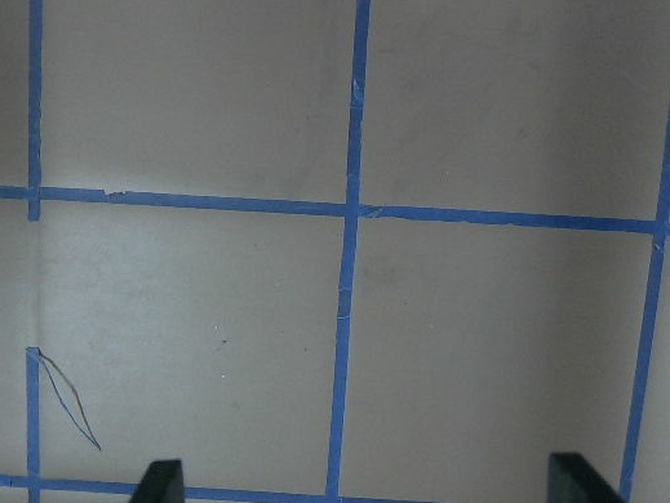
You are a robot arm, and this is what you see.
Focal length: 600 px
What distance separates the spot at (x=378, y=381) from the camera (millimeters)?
Roughly 482 mm
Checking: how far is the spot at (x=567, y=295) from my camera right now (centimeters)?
Roughly 47.5 cm
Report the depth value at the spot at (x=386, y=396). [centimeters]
Roughly 48.4 cm
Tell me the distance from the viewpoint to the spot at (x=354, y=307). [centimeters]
Roughly 47.4 cm
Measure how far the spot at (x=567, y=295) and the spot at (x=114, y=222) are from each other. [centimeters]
Roughly 35.8 cm
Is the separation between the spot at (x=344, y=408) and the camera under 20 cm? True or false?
False
